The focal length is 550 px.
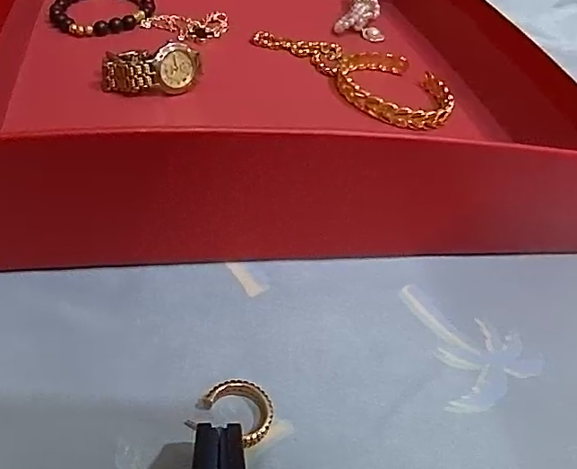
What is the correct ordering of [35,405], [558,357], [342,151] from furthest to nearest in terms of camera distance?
[558,357]
[342,151]
[35,405]

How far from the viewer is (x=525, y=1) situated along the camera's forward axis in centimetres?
39.2

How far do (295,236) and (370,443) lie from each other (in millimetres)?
64

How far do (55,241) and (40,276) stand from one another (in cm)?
1.4

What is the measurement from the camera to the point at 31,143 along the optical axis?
120mm

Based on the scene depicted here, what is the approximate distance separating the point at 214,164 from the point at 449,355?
88 mm

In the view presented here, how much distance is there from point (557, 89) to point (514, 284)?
101 millimetres

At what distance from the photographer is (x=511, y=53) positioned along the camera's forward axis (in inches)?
9.96

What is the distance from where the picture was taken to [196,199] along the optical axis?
14.5 cm

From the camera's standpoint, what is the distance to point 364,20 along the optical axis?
30.9 centimetres

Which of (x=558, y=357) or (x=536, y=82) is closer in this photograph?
(x=558, y=357)

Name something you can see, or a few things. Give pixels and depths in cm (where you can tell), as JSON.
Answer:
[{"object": "red tray", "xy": [273, 207], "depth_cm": 15.4}, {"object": "dark bead bracelet", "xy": [99, 12]}, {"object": "gold hoop earring", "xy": [251, 411]}, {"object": "gold watch", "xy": [154, 70], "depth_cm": 22.1}, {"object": "gold chain bracelet", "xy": [390, 95]}]

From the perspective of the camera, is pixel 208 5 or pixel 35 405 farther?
pixel 208 5

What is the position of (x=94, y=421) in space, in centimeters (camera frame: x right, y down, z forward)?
(-4.7, 4.5, 12.2)

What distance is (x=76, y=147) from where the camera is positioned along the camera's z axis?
12.4cm

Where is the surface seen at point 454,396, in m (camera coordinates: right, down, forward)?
(0.049, 0.045, 0.149)

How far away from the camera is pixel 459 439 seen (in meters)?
0.139

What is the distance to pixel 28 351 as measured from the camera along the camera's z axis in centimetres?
13.1
